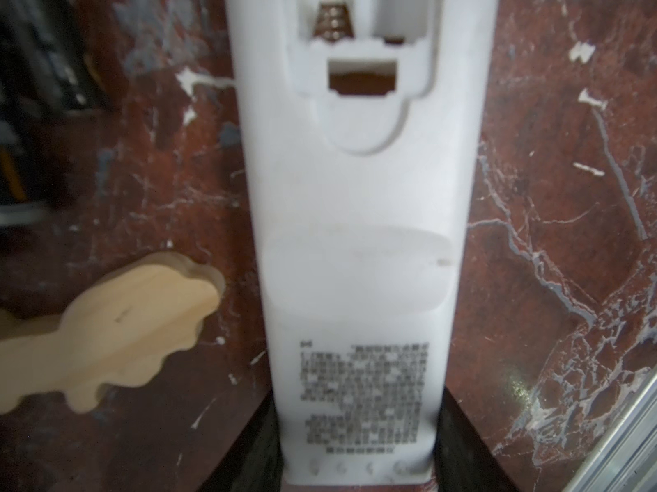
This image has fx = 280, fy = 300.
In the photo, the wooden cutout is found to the left of the gripper.
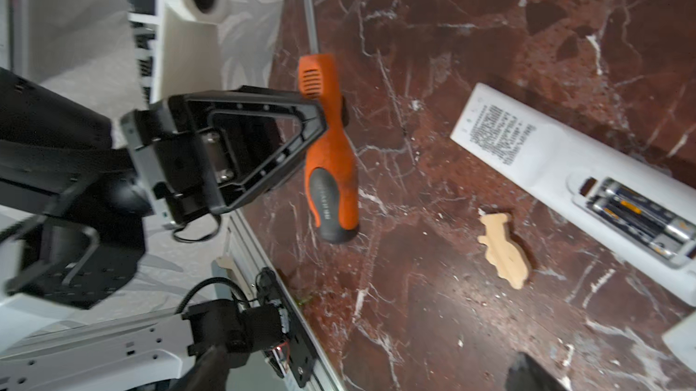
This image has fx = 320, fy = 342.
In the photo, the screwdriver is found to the left of the gripper.
